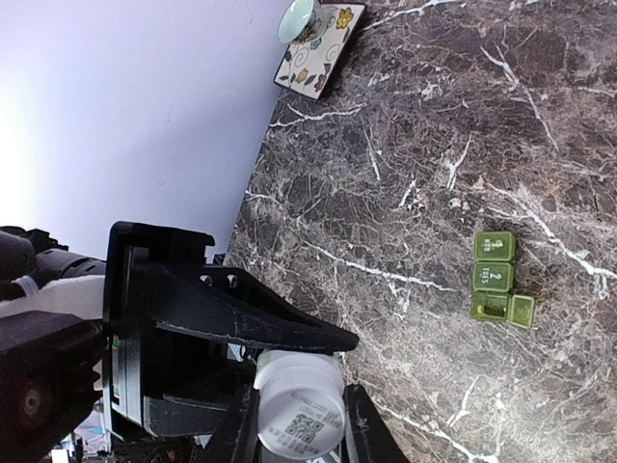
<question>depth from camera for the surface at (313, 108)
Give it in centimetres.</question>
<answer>The estimated depth of the surface at (313, 108) from the camera is 59.1 cm.</answer>
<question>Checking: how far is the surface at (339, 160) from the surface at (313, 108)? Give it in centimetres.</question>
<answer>The segment joining the surface at (339, 160) and the surface at (313, 108) has a length of 14.6 cm.</answer>
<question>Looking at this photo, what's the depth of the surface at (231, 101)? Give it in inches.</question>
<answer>The surface at (231, 101) lies at roughly 27.6 in from the camera.</answer>
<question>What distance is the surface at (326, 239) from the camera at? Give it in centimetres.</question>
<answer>The camera is separated from the surface at (326, 239) by 51.2 cm.</answer>
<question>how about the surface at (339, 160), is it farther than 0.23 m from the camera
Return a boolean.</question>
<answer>True</answer>
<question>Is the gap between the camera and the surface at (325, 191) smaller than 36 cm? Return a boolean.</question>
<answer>False</answer>
